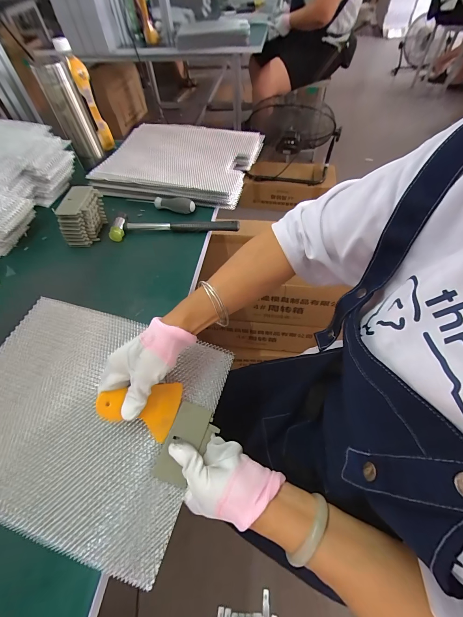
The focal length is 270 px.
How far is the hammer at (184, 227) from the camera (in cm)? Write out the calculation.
Opposite edges: (110, 229), (239, 229)
Real span across the line of sight ≈ 25.3 cm
Apparent span = 239 - 110 = 129 px
Distance = focal length × real span / apparent span = 270 × 25.3 / 129 = 53.0 cm
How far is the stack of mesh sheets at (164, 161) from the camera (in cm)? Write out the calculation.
Opposite edges: (86, 175), (242, 191)
Real span across the line of sight ≈ 37.1 cm
Apparent span = √((242 - 86)² + (191 - 175)²) = 157 px
Distance = focal length × real span / apparent span = 270 × 37.1 / 157 = 63.8 cm
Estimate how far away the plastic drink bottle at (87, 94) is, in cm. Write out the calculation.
Opposite edges: (60, 37), (114, 148)
Real span across the line of sight ≈ 29.8 cm
Apparent span = √((114 - 60)² + (148 - 37)²) = 123 px
Distance = focal length × real span / apparent span = 270 × 29.8 / 123 = 65.4 cm
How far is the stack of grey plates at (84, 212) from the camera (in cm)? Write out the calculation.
Opposite edges: (81, 185), (81, 247)
Real span across the line of sight ≈ 11.7 cm
Apparent span = 247 - 185 = 62 px
Distance = focal length × real span / apparent span = 270 × 11.7 / 62 = 51.0 cm
